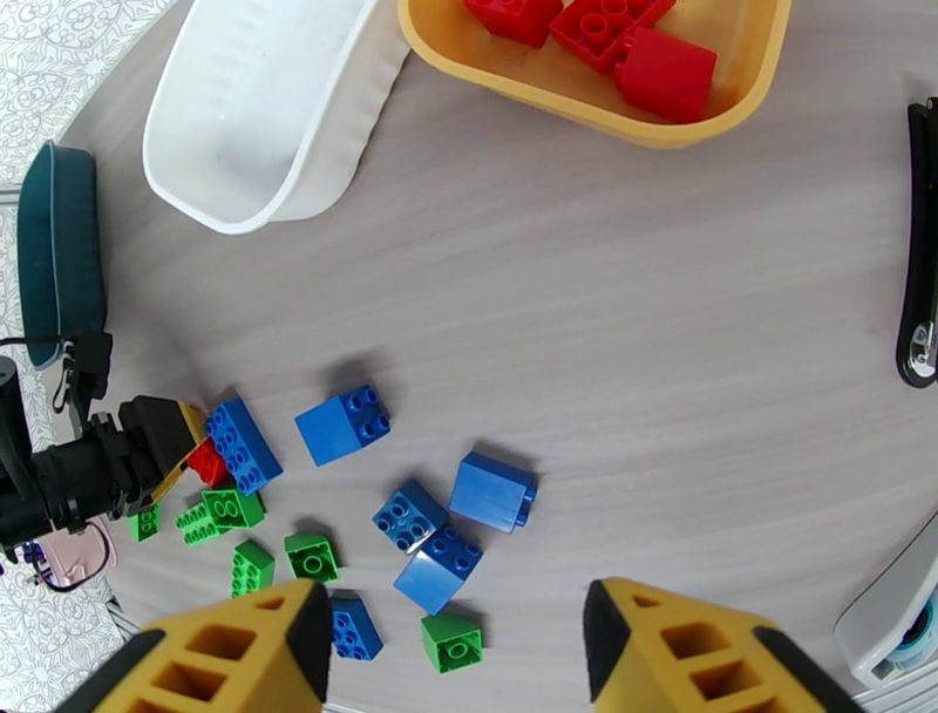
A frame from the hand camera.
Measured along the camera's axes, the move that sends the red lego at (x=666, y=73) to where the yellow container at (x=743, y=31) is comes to 2.2 in to the right, 1.8 in up and 0.1 in forward.
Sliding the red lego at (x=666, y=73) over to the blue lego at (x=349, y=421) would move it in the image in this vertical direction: down.
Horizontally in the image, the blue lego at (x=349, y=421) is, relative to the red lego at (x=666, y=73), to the left.
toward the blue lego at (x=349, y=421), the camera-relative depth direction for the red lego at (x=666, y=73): farther
